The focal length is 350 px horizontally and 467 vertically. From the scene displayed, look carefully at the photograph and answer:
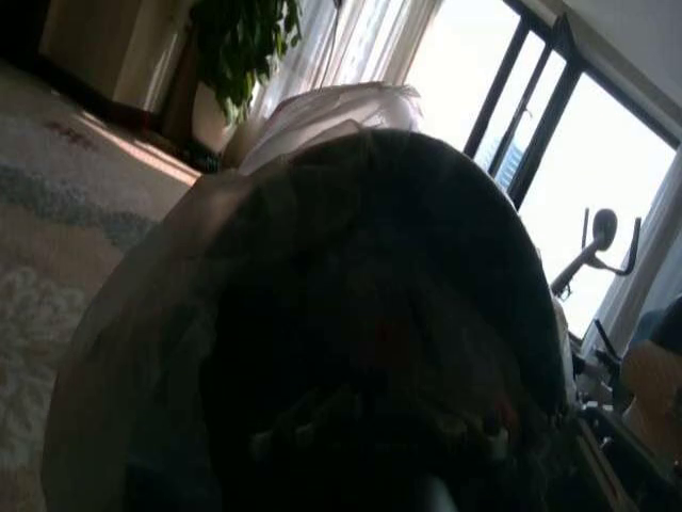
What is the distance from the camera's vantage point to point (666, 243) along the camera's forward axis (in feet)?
11.38

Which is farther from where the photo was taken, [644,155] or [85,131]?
[644,155]

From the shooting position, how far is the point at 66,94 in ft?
6.75

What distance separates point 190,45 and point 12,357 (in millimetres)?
2548

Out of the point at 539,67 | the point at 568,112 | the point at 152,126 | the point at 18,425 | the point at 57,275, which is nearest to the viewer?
the point at 18,425

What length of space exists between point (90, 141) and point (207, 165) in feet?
2.57

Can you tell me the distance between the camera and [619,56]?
3195 millimetres

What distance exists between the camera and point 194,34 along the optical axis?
102.26 inches

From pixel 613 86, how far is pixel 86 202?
14.335 ft

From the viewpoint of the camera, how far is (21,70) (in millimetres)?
1935

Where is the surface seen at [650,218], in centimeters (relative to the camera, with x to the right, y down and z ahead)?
(314.3, -31.4, 353.8)

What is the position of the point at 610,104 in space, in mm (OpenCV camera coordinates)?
(2695, -1180, 3499)

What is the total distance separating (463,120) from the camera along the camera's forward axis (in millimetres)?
3372

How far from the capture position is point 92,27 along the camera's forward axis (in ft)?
6.67

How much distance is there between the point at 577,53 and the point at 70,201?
4106 millimetres

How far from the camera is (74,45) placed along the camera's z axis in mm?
2038

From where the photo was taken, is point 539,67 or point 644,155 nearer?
point 539,67

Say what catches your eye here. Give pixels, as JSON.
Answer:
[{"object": "clear liner", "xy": [320, 117]}]
